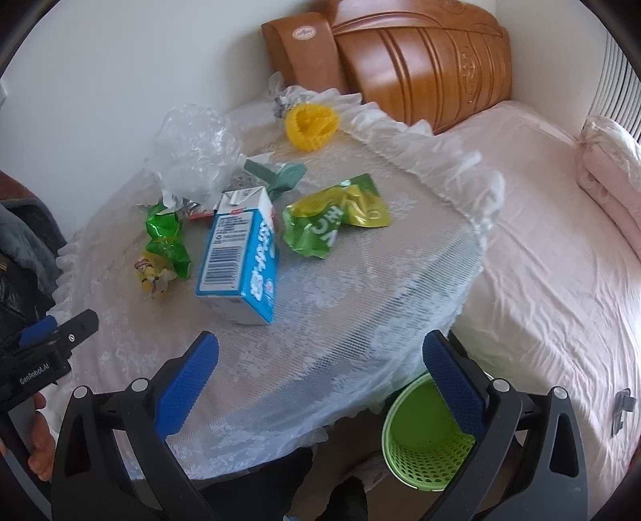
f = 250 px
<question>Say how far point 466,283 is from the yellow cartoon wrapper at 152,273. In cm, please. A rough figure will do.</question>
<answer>~34 cm</answer>
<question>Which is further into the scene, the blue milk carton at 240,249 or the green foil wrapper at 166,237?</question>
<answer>The green foil wrapper sits farther back.</answer>
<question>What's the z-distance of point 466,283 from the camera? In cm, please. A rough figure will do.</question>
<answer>Point 466,283 sits about 24 cm away.</answer>
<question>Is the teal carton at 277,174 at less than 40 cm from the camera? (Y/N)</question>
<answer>Y</answer>
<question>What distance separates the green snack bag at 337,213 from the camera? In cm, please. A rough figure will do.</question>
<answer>22 cm or so.</answer>
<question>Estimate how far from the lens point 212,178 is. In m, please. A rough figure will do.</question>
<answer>The camera is 0.23 m from point 212,178.</answer>
